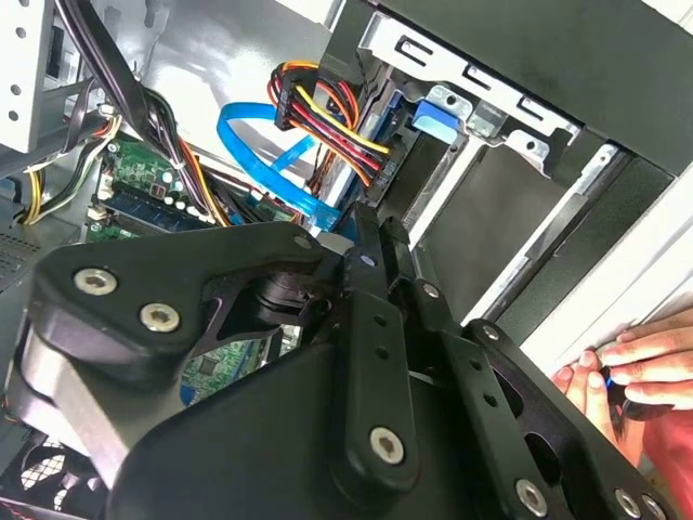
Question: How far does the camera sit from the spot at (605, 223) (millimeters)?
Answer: ~161 mm

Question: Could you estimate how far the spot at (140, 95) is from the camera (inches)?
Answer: ~7.9 in

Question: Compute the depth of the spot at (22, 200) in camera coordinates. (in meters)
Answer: ~0.343 m

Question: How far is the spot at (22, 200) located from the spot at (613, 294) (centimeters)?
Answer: ~51.4 cm

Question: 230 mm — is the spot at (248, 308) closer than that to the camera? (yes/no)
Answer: yes

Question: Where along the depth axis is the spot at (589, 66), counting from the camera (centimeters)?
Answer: ~13.5 cm

